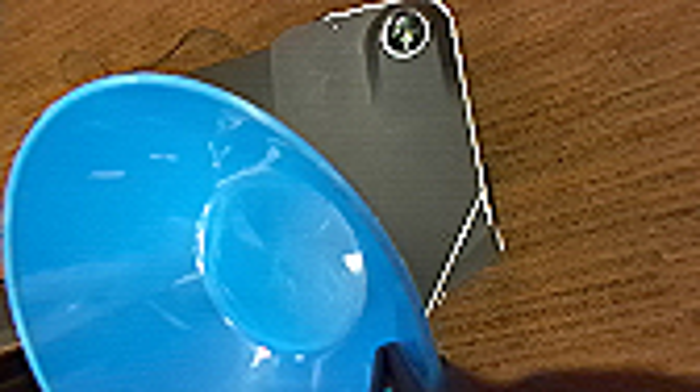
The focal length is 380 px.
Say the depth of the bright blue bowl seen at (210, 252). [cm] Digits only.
18.2

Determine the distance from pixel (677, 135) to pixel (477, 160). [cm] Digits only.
41.7

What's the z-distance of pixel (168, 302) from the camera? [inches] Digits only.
6.9

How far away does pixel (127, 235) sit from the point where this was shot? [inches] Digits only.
6.5

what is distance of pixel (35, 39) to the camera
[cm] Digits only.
95.8

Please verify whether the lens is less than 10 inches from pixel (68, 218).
Yes

